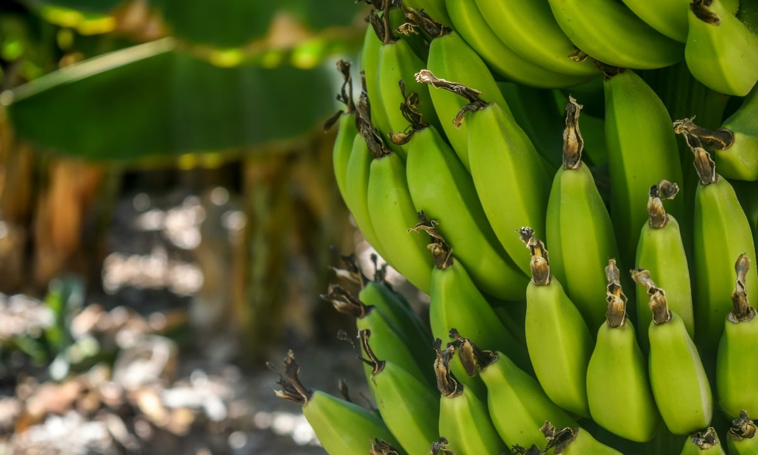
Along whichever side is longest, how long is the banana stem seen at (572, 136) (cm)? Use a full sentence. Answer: The physical length of the banana stem seen at (572, 136) comes to roughly 3.9 cm.
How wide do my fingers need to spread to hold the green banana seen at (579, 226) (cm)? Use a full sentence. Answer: The physical width of the green banana seen at (579, 226) comes out to 3.5 cm.
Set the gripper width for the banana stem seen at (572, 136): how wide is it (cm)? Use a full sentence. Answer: The real width of the banana stem seen at (572, 136) is roughly 1.0 cm.
